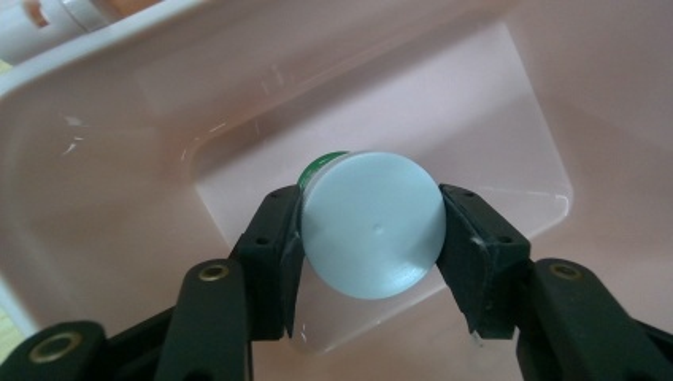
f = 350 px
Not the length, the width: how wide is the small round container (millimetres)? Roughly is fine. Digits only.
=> 39
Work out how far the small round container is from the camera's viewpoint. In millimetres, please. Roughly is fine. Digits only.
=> 93
